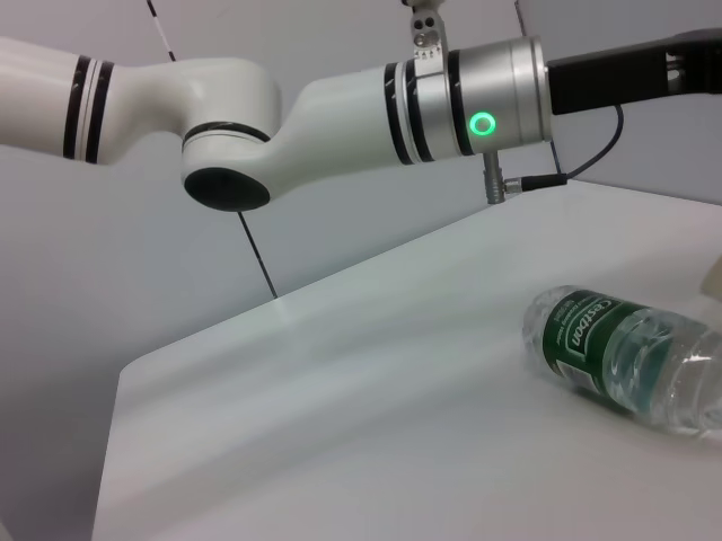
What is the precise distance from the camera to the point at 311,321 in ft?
2.353

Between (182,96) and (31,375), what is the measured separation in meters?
0.512

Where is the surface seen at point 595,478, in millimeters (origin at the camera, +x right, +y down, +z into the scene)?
(120, 110, 367)

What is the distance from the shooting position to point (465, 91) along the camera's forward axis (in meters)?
0.371

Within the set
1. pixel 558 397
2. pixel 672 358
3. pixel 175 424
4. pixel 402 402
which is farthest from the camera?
pixel 175 424

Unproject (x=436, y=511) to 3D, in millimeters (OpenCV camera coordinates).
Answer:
(37, 134, 383)

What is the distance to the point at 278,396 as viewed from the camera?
583mm

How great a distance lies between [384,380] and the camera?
1.792 feet

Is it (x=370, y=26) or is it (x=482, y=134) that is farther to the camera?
(x=370, y=26)

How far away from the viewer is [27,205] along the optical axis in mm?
738

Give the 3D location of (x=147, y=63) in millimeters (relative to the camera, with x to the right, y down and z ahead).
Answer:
(-235, -222, 732)

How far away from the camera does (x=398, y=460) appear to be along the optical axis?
1.444ft

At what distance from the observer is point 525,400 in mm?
456

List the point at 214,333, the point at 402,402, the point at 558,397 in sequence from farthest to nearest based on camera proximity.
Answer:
the point at 214,333 > the point at 402,402 > the point at 558,397

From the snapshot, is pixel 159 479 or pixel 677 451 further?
pixel 159 479

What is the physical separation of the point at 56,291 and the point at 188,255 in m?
0.148

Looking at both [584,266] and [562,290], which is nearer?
[562,290]

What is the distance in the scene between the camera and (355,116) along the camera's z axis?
1.253ft

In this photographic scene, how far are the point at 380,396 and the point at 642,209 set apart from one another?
1.181 ft

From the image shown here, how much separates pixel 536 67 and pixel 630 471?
0.720 feet

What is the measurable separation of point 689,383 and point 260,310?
1.762ft

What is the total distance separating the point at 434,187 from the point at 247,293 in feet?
0.881

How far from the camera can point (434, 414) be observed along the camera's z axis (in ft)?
1.561
